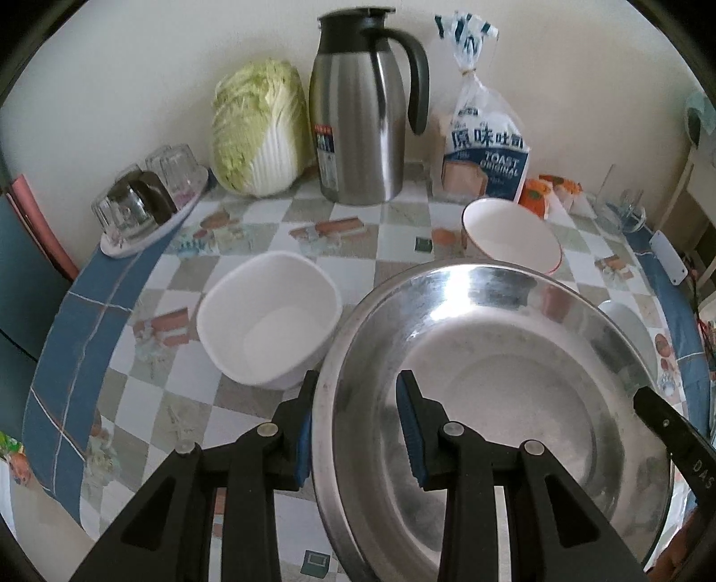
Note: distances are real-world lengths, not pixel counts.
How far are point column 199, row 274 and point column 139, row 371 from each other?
~14.4cm
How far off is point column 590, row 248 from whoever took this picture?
Its depth is about 30.7cm.
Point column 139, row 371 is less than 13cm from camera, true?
no
